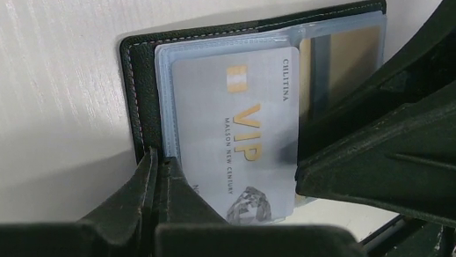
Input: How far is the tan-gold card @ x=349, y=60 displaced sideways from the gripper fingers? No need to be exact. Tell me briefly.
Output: 4 inches to the right or so.
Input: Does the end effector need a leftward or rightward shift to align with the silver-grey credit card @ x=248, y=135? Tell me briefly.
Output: Right, as far as I can tell.
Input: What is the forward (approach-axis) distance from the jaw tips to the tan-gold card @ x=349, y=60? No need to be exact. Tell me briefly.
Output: About 2 inches, forward only.
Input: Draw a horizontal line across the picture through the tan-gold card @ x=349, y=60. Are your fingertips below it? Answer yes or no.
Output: Yes.
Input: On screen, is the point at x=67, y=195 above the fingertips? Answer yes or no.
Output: No.
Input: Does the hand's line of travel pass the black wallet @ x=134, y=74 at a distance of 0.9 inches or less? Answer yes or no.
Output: no
